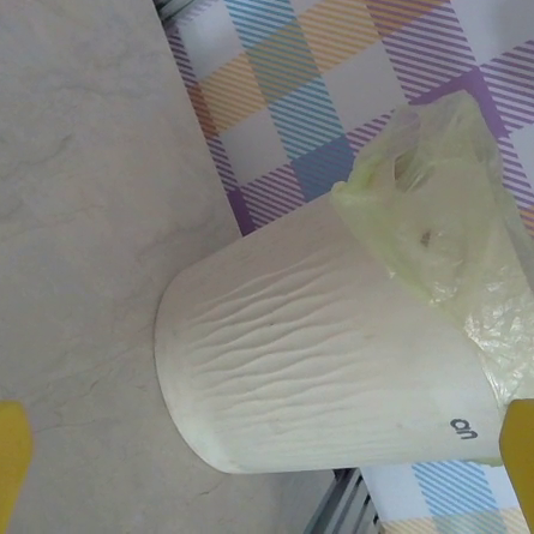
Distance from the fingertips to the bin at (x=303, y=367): twenty-four centimetres.
